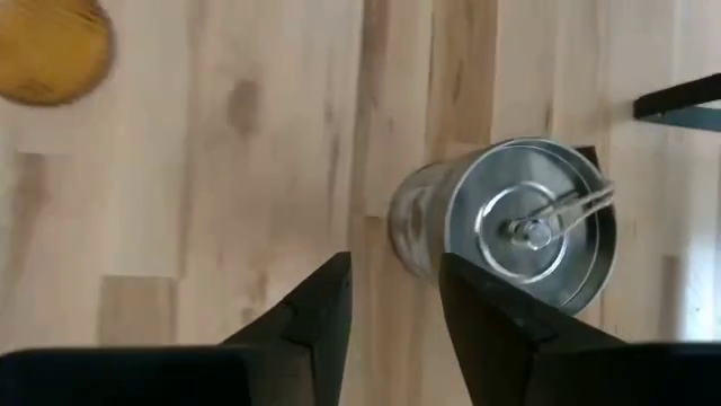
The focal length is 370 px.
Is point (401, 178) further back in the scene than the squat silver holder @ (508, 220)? Yes
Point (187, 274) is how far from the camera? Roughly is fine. 199 millimetres
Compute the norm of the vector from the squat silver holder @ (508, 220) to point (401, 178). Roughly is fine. 90 millimetres
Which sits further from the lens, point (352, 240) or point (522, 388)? Point (352, 240)
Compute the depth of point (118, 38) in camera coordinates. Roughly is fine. 198 millimetres
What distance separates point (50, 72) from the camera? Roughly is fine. 191 millimetres
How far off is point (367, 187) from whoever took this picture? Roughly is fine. 217 millimetres
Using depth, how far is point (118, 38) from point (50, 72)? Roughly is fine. 38 millimetres
